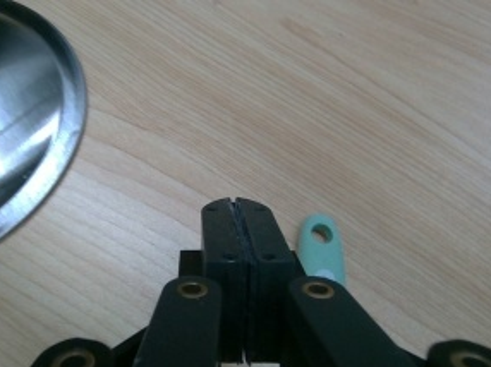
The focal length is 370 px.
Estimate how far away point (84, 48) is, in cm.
17.4
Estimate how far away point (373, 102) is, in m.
0.170
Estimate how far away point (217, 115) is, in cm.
16.3
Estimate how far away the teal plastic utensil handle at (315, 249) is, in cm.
14.0
